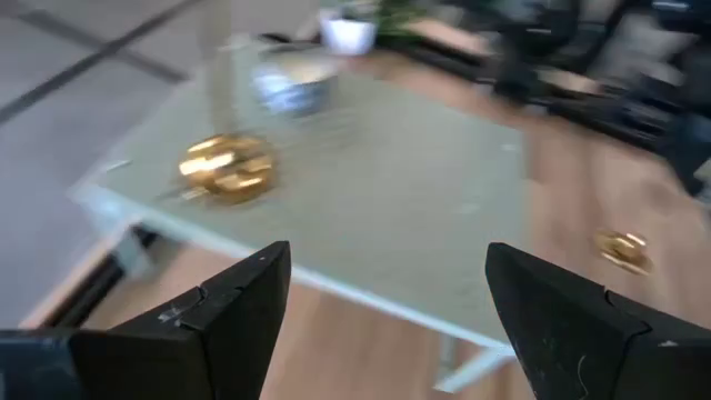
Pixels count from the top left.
- gripper aperture needed for the gold holder near [620, 246]? Report lengths in millimetres.
- 84 mm
